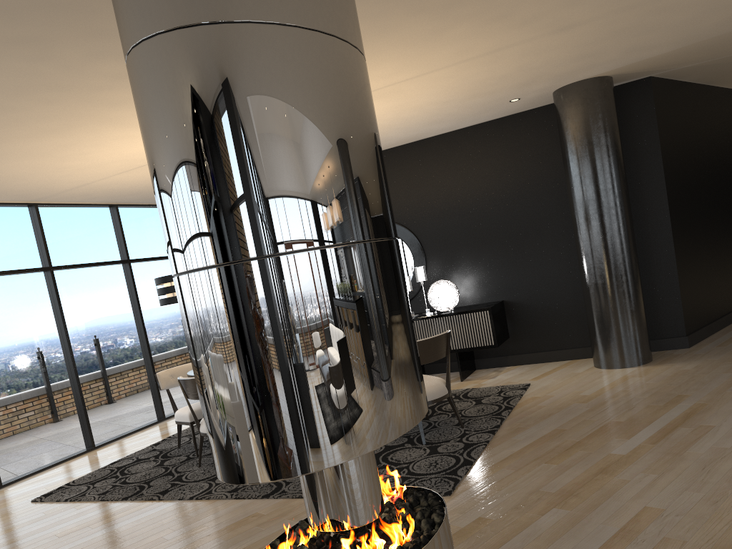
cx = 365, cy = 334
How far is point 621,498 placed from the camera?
128 inches

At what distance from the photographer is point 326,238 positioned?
5.67 feet

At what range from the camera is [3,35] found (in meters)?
2.84

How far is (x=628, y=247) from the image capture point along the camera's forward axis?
19.6ft

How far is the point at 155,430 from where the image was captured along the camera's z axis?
7.42 meters

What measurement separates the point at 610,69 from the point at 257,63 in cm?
499

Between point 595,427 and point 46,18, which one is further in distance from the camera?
point 595,427

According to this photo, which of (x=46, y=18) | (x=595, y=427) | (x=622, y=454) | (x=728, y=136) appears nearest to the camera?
(x=46, y=18)

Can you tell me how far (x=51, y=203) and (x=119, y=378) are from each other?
82.8 inches

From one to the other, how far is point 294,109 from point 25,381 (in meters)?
5.85

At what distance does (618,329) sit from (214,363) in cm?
521

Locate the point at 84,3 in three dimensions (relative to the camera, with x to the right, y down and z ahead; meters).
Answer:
(-1.20, -1.42, 2.69)

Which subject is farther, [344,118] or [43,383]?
[43,383]

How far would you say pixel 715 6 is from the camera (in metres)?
4.38

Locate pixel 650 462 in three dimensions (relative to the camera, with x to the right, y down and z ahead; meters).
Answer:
(1.65, 0.74, 3.66)

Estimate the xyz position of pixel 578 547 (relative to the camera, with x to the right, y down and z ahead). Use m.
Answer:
(0.96, 0.96, 2.85)

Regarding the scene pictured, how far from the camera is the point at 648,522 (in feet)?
9.68

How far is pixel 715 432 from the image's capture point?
3.95m

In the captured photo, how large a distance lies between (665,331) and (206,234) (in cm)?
603

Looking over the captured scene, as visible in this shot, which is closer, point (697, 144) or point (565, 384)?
point (565, 384)

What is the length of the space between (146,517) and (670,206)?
561 centimetres

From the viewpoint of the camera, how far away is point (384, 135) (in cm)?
663

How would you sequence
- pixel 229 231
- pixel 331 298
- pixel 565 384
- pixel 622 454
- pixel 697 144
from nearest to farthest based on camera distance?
1. pixel 229 231
2. pixel 331 298
3. pixel 622 454
4. pixel 565 384
5. pixel 697 144
